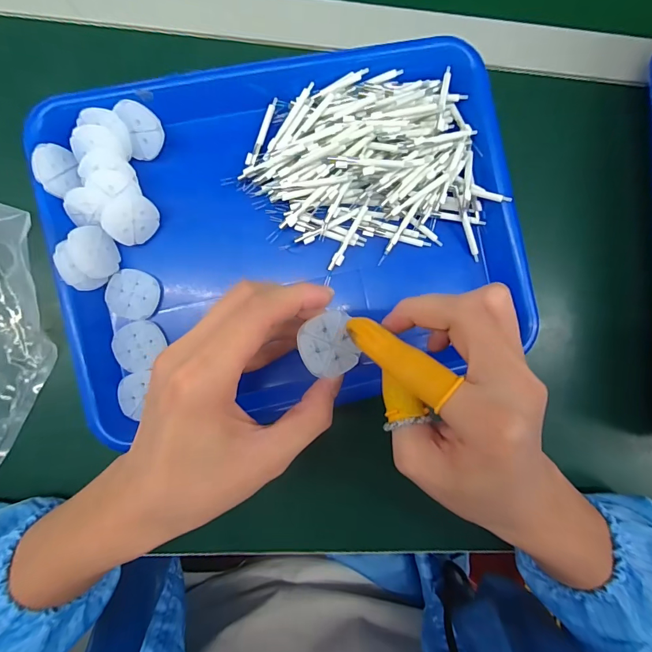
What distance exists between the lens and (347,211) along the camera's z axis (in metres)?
0.29

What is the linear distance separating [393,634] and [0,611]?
0.921 feet

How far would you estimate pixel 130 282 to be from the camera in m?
0.28

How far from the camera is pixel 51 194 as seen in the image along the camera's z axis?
10.09 inches

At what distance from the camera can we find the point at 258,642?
12.39 inches

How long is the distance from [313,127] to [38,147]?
0.18 meters

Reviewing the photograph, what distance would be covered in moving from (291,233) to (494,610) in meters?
0.36

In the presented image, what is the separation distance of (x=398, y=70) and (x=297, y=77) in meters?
0.08

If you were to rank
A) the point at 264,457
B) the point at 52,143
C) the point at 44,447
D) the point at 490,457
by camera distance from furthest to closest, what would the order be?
1. the point at 44,447
2. the point at 52,143
3. the point at 264,457
4. the point at 490,457

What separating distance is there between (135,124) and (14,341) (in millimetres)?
179

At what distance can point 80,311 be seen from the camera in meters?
0.26

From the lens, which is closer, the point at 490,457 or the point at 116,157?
the point at 490,457

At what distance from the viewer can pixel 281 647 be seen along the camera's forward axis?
31.5 centimetres

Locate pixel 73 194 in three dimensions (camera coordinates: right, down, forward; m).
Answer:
(-0.170, -0.088, 0.259)

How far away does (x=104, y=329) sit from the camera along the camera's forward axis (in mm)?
274

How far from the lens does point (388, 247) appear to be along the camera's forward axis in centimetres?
29.5

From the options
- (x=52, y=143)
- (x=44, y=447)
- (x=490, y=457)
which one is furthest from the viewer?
(x=44, y=447)

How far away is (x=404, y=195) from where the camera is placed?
0.28 m

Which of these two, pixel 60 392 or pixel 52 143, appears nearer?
pixel 52 143

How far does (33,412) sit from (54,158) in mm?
181

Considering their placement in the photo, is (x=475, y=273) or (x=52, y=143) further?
(x=475, y=273)

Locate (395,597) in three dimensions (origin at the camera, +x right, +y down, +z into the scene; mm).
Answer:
(67, 260, 369)

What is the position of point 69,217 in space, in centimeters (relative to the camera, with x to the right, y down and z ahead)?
(-17.6, -7.4, 26.4)
